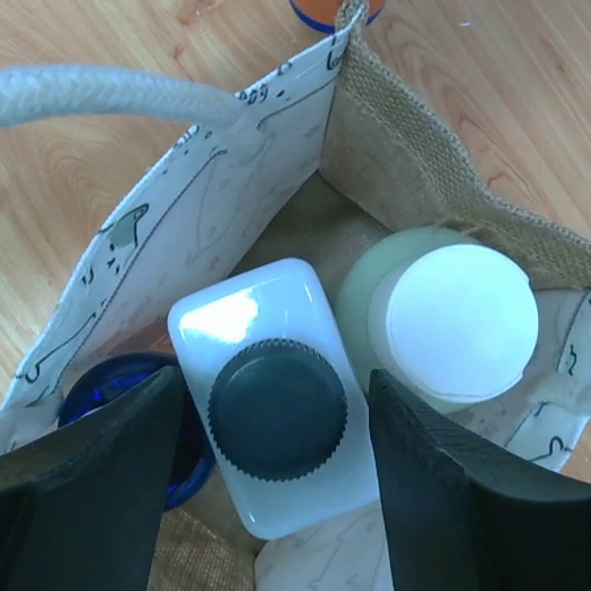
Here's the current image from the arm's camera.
Q1. How wide is the black cap at column 278, row 399, for grasping purposes?
A1. 35 millimeters

Q2. Out of the black cap at column 278, row 399 and the white bottle at column 436, row 310, which is closer in?
A2. The black cap

